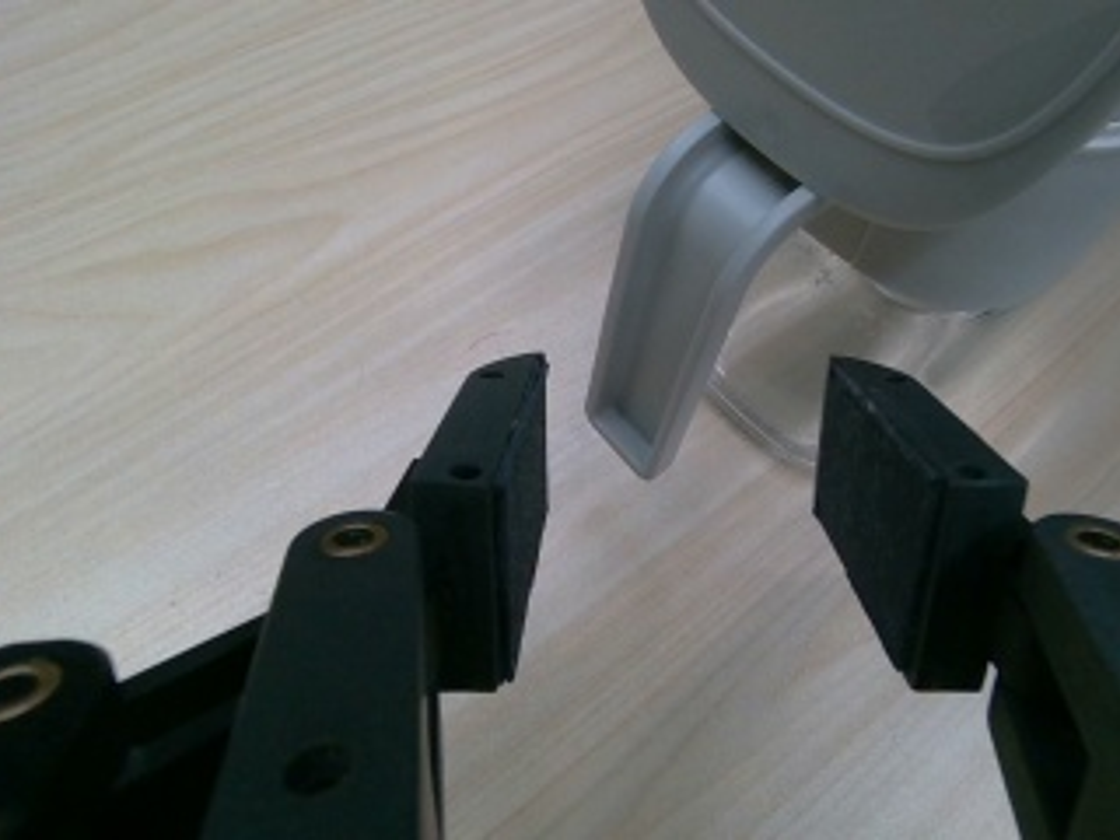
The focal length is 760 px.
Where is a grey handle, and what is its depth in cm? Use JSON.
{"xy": [722, 204], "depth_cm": 11.5}
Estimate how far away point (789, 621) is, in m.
0.170
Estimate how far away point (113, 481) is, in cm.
16.8
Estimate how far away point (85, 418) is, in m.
0.175
